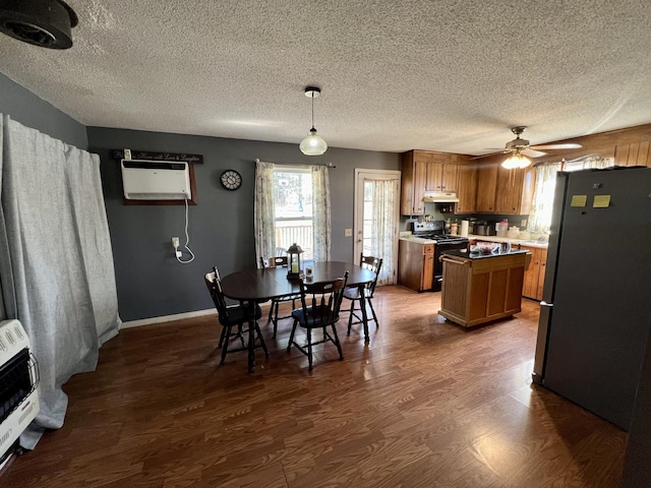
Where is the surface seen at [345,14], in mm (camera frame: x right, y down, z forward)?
(94, -1082, 1280)

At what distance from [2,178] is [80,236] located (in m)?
1.00

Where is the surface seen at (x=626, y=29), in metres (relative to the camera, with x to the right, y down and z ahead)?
(1.53, -1.09, 1.38)

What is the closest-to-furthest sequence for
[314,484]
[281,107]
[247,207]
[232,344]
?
[314,484]
[281,107]
[232,344]
[247,207]

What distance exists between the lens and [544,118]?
2838 mm

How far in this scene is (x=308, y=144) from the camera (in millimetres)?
2357

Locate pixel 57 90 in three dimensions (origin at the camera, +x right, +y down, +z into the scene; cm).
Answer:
(-214, -122, 217)

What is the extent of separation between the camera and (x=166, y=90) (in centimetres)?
215

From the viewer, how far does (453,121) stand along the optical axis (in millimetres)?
2955

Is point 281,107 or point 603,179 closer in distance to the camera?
point 603,179

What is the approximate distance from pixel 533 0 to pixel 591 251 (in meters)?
1.70

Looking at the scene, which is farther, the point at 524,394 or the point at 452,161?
the point at 452,161

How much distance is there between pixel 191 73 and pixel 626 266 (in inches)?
126

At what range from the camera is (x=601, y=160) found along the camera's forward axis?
11.5 ft

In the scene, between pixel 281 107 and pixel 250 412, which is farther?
pixel 281 107

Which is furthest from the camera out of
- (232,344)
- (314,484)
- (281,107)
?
(232,344)

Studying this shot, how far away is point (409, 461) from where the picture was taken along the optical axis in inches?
64.7

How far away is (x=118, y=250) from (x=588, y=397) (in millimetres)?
4832

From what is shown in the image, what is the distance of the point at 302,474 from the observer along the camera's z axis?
1.57 m

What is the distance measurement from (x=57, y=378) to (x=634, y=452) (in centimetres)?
362

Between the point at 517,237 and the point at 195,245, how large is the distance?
530 cm

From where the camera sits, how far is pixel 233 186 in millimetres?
3758

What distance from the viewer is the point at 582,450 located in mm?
1695
